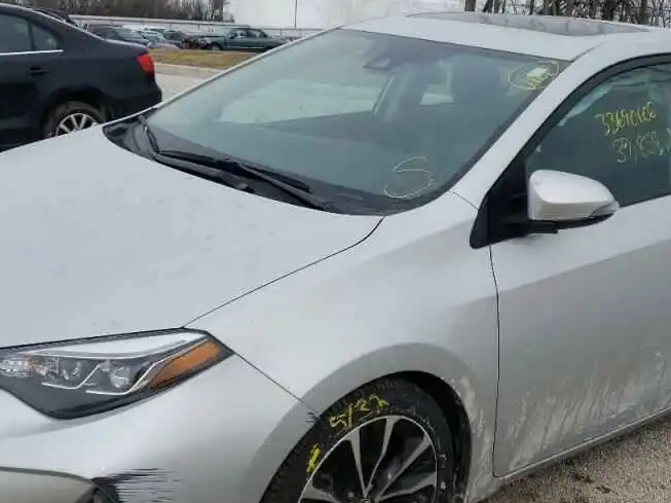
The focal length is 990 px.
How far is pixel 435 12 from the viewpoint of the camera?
4.02 metres

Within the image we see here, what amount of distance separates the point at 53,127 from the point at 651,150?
621 centimetres

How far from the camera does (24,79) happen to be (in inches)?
327

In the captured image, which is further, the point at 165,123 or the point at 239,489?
the point at 165,123

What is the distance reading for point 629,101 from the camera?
332 cm

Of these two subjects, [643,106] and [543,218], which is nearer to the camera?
[543,218]

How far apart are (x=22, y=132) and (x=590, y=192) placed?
6562mm

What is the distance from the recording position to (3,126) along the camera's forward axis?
8257 mm

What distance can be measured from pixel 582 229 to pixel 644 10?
1136 centimetres

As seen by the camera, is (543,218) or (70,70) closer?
(543,218)

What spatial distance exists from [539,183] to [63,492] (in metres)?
1.49

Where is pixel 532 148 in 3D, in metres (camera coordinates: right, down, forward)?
(0.59, -0.31, 2.94)

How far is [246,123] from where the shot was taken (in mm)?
3488

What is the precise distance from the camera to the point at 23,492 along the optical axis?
6.87 ft

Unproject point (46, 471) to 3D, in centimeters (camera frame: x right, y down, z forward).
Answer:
(-60, 46, 208)

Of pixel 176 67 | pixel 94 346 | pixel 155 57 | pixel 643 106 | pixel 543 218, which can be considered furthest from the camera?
pixel 155 57

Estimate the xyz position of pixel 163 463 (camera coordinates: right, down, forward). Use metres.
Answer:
(-0.36, 0.45, 2.12)

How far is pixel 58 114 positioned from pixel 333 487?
669cm

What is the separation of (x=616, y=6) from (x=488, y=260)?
32.9ft

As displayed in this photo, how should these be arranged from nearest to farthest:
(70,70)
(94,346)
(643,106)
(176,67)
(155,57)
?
(94,346), (643,106), (70,70), (176,67), (155,57)

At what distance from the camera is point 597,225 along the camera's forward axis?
3039 millimetres

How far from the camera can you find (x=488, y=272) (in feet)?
8.95

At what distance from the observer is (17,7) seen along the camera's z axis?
8467mm
